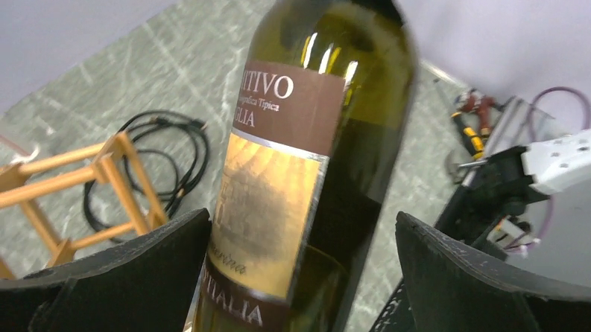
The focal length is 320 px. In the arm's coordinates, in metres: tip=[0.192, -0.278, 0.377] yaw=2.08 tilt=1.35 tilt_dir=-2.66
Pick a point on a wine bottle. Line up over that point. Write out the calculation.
Wine bottle: at (328, 81)
Going straight down, the gripper lands at: (302, 218)
Offset right in the picture ≈ 0.003 m
Offset up in the picture ≈ 0.029 m
Picture right, in the arm's axes = (cos(yaw), sin(yaw)) = (cos(2.08), sin(2.08)) = (-0.487, 0.873)
Picture up, in the arm's axes = (-sin(yaw), cos(yaw)) = (-0.873, -0.487)
Move = offset right × picture right + offset up × picture up = 0.003 × (-0.487, 0.873) + 0.029 × (-0.873, -0.487) = (-0.027, -0.012) m
Goal = tip + move = (0.192, -0.278) + (-0.027, -0.012) = (0.165, -0.290) m
Distance to move = √((-0.027)² + (-0.012)²) = 0.030 m
Lined up to begin with (within 0.02 m)? 0.030 ≥ 0.02, so no
